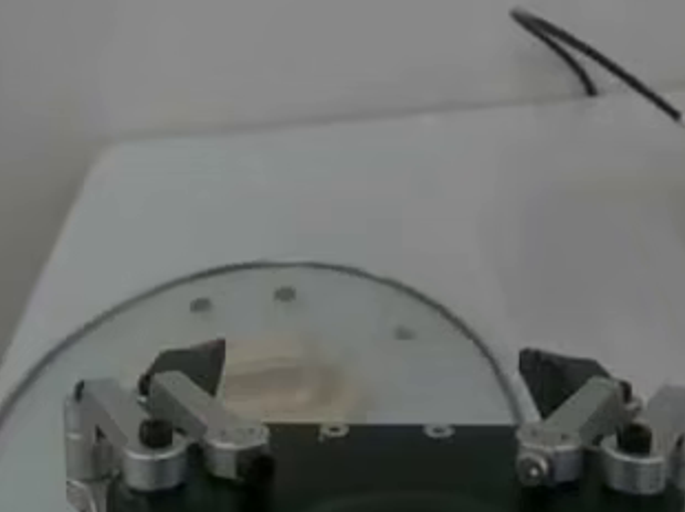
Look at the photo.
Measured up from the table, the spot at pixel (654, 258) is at 0.0 cm.
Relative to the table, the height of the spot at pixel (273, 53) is 6.9 cm.
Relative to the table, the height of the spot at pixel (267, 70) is 5.5 cm.
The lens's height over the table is 32.1 cm.
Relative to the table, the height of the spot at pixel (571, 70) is 2.6 cm.
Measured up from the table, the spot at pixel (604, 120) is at 0.0 cm.
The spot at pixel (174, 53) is 7.8 cm above the table.
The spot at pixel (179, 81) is 5.3 cm above the table.
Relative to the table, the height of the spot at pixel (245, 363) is 5.4 cm.
